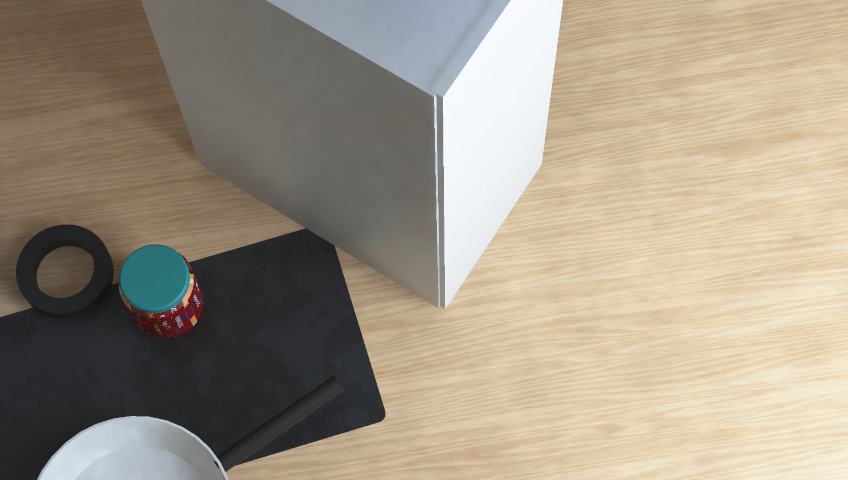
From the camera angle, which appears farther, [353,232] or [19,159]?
[19,159]

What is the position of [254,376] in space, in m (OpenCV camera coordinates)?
(-0.205, 0.165, 2.049)

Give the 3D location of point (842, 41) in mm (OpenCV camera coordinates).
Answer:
(542, -257, 2192)

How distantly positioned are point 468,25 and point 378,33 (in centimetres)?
8.1

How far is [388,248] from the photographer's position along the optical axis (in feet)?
6.499

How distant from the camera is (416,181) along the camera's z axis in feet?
5.646

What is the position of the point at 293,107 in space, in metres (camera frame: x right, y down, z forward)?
(-0.135, -0.137, 1.746)

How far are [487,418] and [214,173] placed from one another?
46.7 centimetres

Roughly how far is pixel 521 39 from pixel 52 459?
2.504 feet

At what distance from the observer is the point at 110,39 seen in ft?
7.247

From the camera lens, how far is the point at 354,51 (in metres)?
1.517

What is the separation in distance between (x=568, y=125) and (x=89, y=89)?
619mm

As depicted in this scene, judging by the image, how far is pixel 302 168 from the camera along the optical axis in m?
1.908

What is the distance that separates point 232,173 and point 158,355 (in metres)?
0.242

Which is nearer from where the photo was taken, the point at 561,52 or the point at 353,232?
the point at 353,232

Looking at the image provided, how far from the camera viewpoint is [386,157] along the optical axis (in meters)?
1.711

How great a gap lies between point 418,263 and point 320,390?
0.187 metres

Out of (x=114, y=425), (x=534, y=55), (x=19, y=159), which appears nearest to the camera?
(x=534, y=55)

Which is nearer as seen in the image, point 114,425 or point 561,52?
point 114,425

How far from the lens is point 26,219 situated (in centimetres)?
212.4

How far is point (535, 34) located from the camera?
1.701 m

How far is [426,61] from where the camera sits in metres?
1.512

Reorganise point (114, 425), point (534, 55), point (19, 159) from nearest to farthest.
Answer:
point (534, 55), point (114, 425), point (19, 159)
